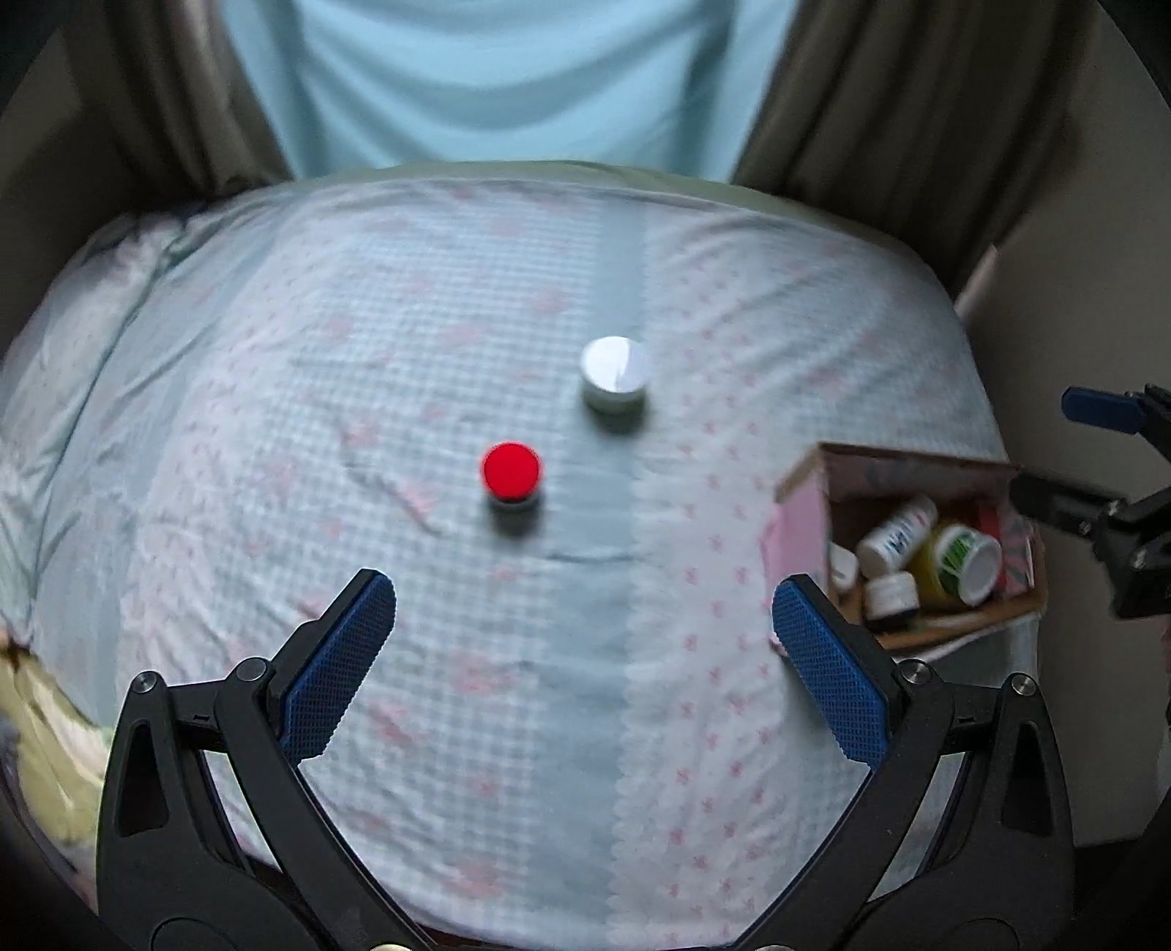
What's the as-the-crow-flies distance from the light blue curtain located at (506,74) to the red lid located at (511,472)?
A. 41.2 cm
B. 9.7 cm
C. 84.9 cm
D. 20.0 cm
C
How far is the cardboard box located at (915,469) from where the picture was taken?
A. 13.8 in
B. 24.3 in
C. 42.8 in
A
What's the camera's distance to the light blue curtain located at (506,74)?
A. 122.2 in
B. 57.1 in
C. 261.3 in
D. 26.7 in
D
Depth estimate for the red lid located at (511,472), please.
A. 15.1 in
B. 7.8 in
A
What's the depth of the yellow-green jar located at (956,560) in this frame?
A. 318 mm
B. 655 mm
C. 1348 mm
A
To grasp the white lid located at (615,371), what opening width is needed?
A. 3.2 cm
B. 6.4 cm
B
